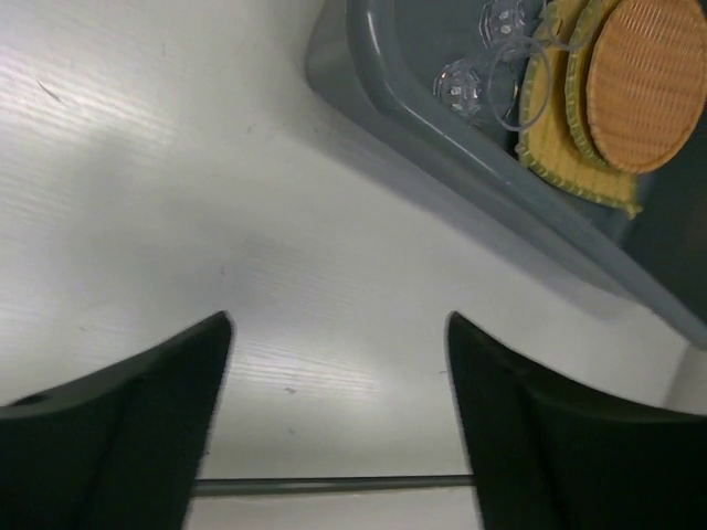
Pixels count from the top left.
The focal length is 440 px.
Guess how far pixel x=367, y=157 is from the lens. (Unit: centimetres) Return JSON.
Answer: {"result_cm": 34.9}
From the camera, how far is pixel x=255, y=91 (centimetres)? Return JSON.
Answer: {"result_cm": 29.5}
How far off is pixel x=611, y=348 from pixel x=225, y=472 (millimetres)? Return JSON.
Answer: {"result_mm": 539}
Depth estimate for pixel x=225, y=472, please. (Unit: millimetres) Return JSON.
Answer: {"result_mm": 354}
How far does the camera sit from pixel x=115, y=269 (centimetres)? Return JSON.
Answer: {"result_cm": 27.9}
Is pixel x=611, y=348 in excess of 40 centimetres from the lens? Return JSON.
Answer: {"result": true}
